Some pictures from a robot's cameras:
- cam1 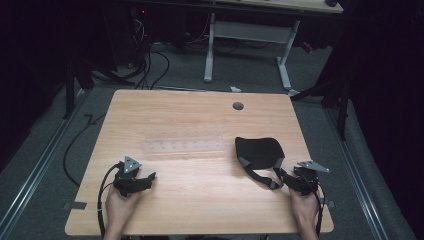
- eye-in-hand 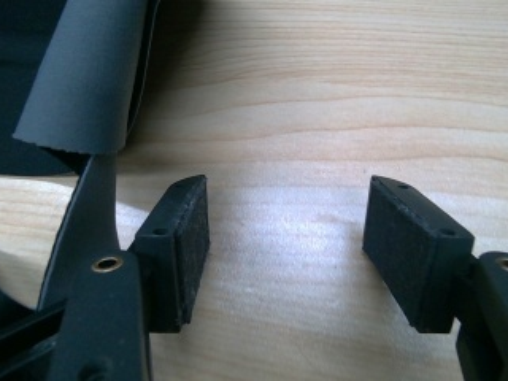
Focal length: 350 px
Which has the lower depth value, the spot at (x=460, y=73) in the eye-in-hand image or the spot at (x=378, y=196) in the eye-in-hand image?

The spot at (x=378, y=196) in the eye-in-hand image.

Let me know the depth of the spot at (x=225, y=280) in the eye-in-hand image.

4.6 in.

